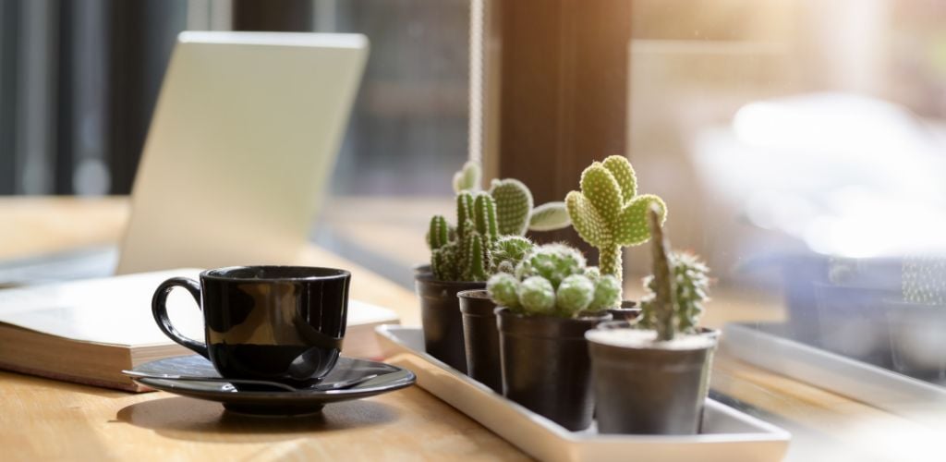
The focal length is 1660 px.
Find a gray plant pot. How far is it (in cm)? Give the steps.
Location: (650, 383)
Endpoints: (594, 382), (709, 385)
Apparent size = √((709 - 594)² + (385 - 382)²) = 115 px
Actual size ≈ 5.2 cm
Distance = focal length × actual size / apparent size = 1660 × 5.2 / 115 = 75.1 cm
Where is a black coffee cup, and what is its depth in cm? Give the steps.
Location: (265, 321)
Endpoints: (151, 310), (345, 326)
Apparent size = √((345 - 151)² + (326 - 310)²) = 195 px
Actual size ≈ 10.2 cm
Distance = focal length × actual size / apparent size = 1660 × 10.2 / 195 = 86.8 cm
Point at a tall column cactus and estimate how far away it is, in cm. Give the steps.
Location: (661, 279)
Endpoints: (654, 205), (667, 340)
Apparent size = √((667 - 654)² + (340 - 205)²) = 136 px
Actual size ≈ 6.2 cm
Distance = focal length × actual size / apparent size = 1660 × 6.2 / 136 = 75.7 cm
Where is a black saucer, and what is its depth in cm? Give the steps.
Location: (274, 397)
Endpoints: (132, 378), (410, 383)
Apparent size = √((410 - 132)² + (383 - 378)²) = 278 px
Actual size ≈ 14.7 cm
Distance = focal length × actual size / apparent size = 1660 × 14.7 / 278 = 87.8 cm
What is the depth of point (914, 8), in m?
0.829
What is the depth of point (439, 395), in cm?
95.0
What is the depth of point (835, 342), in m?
0.902
